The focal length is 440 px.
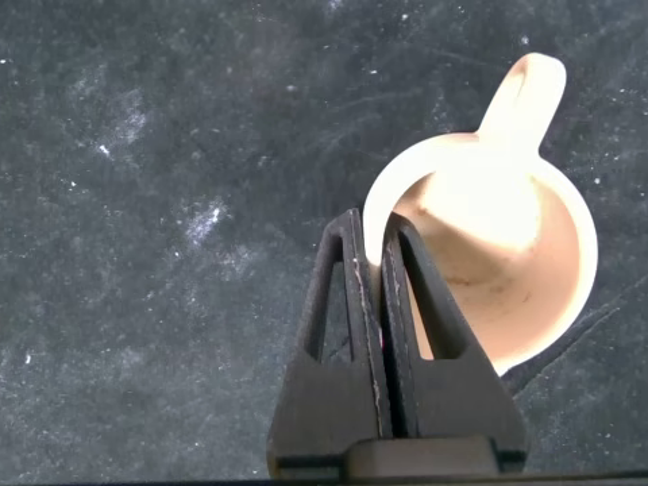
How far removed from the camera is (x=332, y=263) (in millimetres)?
102

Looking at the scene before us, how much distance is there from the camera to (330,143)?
12.8cm

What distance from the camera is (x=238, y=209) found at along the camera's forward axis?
133mm

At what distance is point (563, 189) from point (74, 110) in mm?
133

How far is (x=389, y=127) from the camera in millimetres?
126

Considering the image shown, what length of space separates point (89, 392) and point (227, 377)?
48mm

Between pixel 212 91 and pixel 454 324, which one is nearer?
pixel 454 324

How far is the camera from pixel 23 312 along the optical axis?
0.142m

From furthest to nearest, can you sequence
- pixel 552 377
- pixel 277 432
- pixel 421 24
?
pixel 552 377
pixel 421 24
pixel 277 432

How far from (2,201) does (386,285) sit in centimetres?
11.8

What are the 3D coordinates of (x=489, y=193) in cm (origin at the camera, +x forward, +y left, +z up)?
(11.6, -4.4, 1.3)

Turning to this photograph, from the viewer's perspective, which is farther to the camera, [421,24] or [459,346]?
[421,24]

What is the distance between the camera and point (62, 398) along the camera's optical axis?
0.152 metres

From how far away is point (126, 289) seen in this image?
0.459 feet

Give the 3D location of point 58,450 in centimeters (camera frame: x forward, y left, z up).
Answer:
(15.9, 9.6, -7.5)

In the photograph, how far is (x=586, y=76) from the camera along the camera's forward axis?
12.3 centimetres

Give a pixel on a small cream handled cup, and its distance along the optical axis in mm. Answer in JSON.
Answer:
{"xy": [500, 257], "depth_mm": 121}

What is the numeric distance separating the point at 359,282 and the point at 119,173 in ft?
0.270
